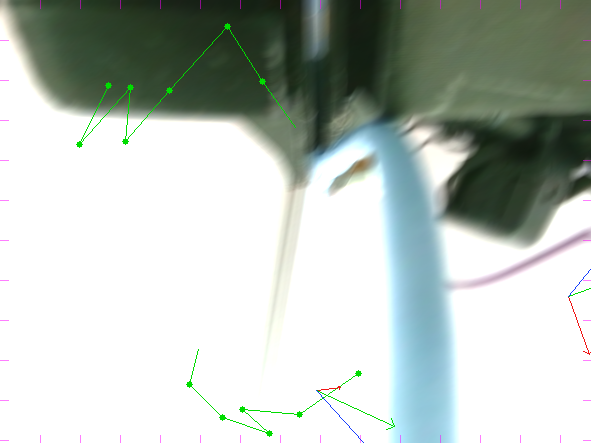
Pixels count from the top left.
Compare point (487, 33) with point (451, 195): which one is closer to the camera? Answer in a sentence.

The nearer to the camera, of point (487, 33) and point (451, 195), is point (487, 33).

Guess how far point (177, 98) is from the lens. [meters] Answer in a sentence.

Point (177, 98) lies at roughly 0.034 m from the camera.

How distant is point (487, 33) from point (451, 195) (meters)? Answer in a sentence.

Between point (451, 195) and point (487, 33), the distance is 0.265 m.

